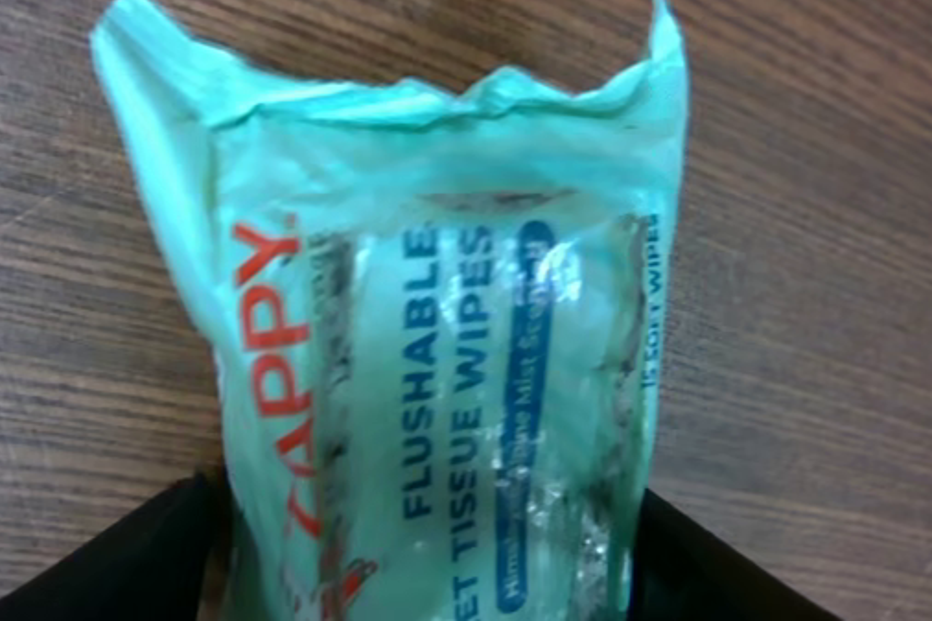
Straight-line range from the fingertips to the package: 5cm.
